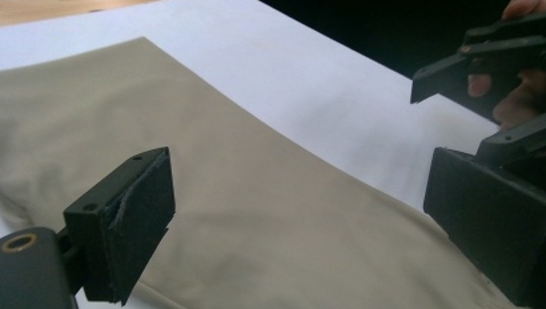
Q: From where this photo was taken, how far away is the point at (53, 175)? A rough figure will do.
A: Roughly 19 centimeters.
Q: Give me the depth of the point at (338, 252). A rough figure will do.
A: I'd estimate 21 centimeters.
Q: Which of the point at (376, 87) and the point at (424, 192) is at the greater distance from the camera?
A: The point at (376, 87) is deeper.
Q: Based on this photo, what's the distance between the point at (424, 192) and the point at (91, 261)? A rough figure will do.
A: I get 29 centimeters.
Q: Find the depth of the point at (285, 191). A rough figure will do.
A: Roughly 23 centimeters from the viewpoint.
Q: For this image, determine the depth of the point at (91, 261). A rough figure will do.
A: I'd estimate 6 centimeters.
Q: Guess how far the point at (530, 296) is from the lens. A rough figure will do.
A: I'd estimate 6 centimeters.
